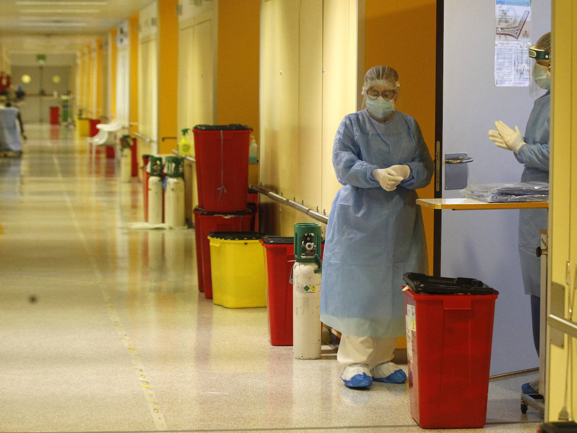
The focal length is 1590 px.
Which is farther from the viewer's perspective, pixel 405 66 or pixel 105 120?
pixel 105 120

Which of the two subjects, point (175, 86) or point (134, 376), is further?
point (175, 86)

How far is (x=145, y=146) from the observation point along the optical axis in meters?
28.0

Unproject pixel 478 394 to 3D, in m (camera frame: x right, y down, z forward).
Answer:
(0.76, 0.72, 6.38)

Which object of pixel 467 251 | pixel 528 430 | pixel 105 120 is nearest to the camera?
pixel 528 430

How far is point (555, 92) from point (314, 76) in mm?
5339

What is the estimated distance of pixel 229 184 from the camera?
456 inches

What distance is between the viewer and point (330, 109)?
909cm

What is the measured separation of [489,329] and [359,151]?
1.44 meters

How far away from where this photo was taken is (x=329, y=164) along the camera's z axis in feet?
29.9

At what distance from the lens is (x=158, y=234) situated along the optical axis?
55.6 feet

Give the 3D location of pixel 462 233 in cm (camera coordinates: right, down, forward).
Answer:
(85, 8, 770)

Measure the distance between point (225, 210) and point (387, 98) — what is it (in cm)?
453

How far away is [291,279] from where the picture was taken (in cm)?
830

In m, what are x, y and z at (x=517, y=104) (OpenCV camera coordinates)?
(1.10, -0.54, 7.62)

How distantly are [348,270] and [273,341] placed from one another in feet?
5.98

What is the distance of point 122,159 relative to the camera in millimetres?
27751

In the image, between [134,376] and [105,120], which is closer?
[134,376]

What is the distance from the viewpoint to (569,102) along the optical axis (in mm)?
4351

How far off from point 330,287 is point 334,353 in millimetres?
1334

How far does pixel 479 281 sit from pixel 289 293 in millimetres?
2594

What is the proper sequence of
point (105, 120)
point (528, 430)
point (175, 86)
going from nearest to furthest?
1. point (528, 430)
2. point (175, 86)
3. point (105, 120)

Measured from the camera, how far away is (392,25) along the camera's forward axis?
800cm
